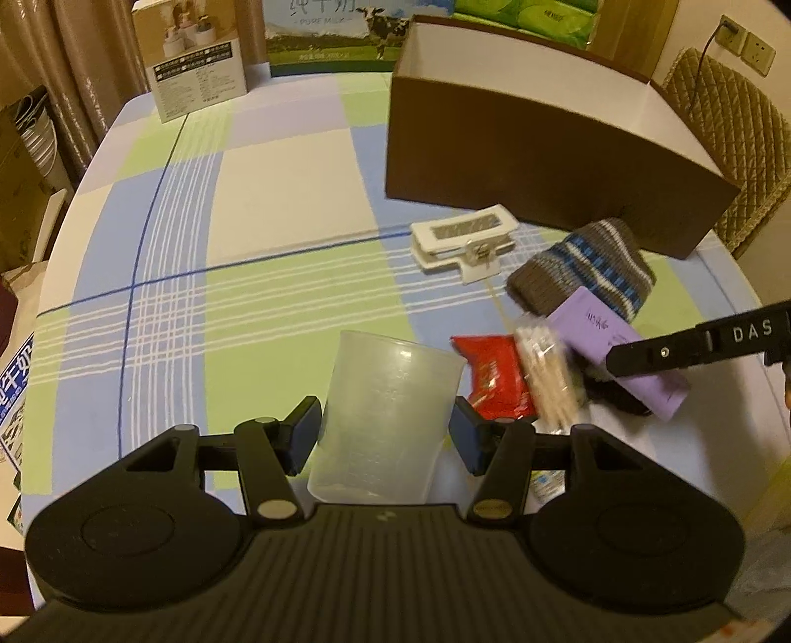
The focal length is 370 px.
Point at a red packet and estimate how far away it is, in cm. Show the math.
Location: (501, 393)
Endpoints: (472, 382), (520, 367)
Size in the image = sqrt((520 - 472)^2 + (382 - 367)^2) = 50 px
Actual size ≈ 3.0 cm
Depth = focal length * actual size / size in the image = 370 * 3.0 / 50 = 22.2 cm
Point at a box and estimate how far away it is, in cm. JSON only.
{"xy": [534, 126], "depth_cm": 23.2}
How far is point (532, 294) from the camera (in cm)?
25.0
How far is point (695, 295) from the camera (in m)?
0.28
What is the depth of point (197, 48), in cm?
33.5
